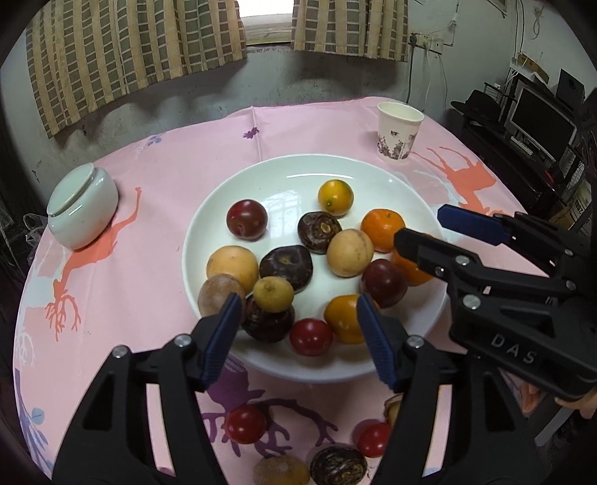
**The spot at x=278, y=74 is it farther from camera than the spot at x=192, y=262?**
yes

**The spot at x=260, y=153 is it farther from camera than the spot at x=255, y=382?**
yes

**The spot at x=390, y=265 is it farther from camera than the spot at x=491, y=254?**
no

